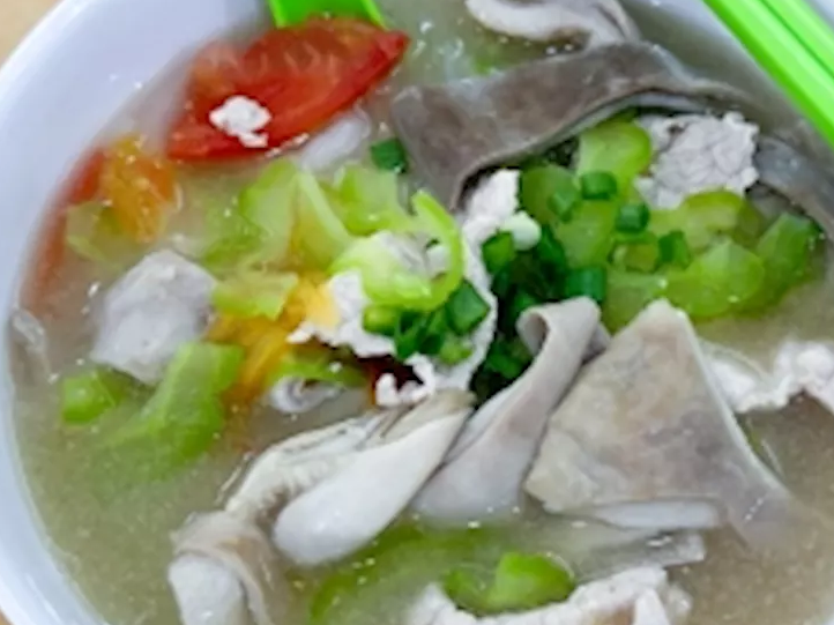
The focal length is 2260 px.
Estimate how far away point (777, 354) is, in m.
0.408
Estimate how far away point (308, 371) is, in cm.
39.8
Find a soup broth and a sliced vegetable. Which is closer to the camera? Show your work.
Soup broth: pixel (378, 595), depth ≈ 38.6 cm
Sliced vegetable: pixel (283, 83), depth ≈ 43.3 cm
Comparison: 38.6 < 43.3
Closer: soup broth
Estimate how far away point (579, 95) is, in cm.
42.2
